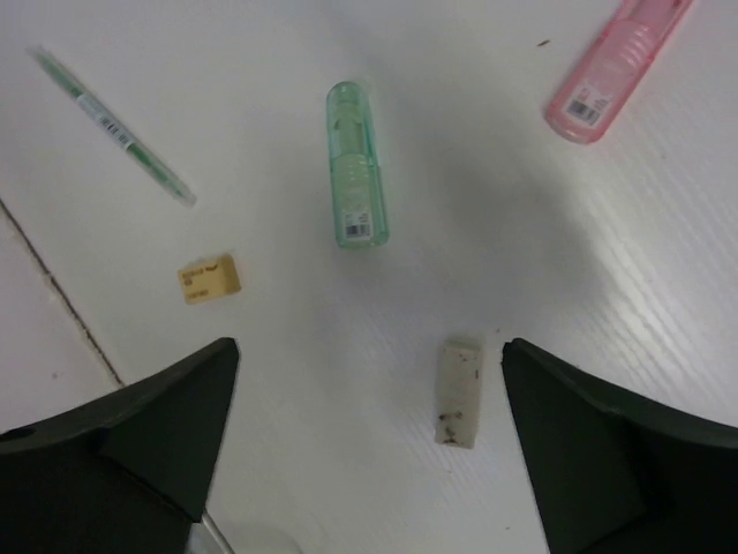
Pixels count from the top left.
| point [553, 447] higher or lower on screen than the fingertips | lower |
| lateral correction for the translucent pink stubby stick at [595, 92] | right |
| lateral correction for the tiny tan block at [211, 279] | left |
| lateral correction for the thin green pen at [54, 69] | left |
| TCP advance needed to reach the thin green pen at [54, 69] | 0.215 m |
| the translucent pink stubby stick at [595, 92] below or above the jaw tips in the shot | above |
